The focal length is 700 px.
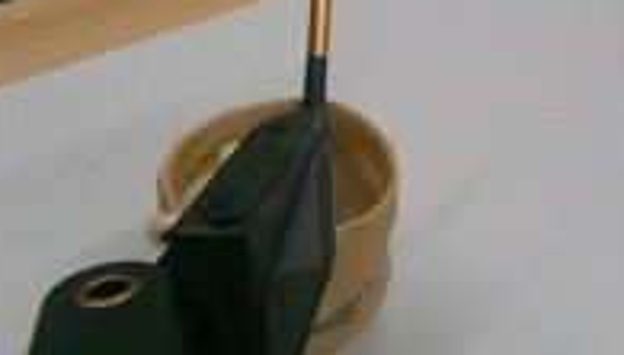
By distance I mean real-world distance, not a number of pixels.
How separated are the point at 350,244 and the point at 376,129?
0.046 m

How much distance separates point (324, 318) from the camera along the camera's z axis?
24.5 cm

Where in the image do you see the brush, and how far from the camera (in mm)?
[318, 7], 247 mm

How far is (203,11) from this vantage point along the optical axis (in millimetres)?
461

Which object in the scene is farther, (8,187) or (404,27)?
(404,27)

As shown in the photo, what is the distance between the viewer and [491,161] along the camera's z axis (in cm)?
34.8

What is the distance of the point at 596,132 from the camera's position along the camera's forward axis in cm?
36.4

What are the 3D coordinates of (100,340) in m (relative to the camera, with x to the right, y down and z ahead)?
(-0.018, 0.014, 0.067)

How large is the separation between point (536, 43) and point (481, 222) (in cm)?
15.5

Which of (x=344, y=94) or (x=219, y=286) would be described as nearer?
(x=219, y=286)

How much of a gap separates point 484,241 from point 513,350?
55 mm

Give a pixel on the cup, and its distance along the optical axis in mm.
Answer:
(369,254), 240 mm

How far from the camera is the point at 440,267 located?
30.5 centimetres

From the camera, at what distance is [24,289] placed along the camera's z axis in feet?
0.981

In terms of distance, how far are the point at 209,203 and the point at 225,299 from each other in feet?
0.035

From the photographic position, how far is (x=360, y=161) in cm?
26.1

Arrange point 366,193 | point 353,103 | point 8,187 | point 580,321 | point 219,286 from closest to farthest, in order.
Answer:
point 219,286
point 366,193
point 580,321
point 8,187
point 353,103

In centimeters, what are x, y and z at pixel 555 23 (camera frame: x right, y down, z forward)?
(15.9, -10.1, 43.2)

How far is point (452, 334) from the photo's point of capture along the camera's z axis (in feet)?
0.928
